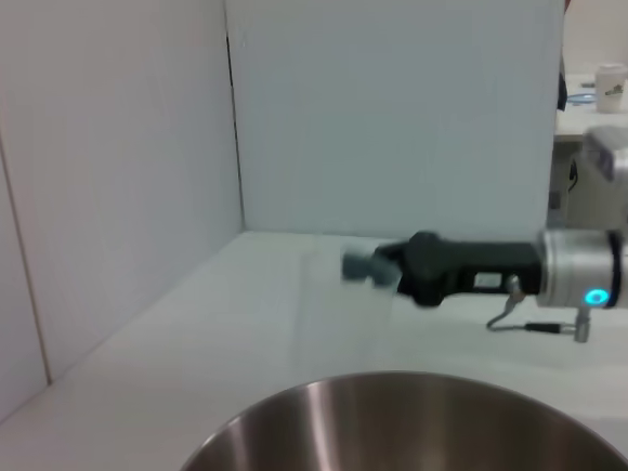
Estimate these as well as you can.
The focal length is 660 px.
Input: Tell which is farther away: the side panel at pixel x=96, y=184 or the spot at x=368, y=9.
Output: The spot at x=368, y=9.
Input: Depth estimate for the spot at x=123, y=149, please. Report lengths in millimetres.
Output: 648 mm.
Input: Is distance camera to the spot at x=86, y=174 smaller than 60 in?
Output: Yes.
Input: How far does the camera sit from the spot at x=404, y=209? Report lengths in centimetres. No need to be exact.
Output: 84 cm.
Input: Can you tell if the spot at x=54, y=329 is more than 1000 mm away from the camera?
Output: No.
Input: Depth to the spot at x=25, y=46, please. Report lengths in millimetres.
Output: 520 mm.
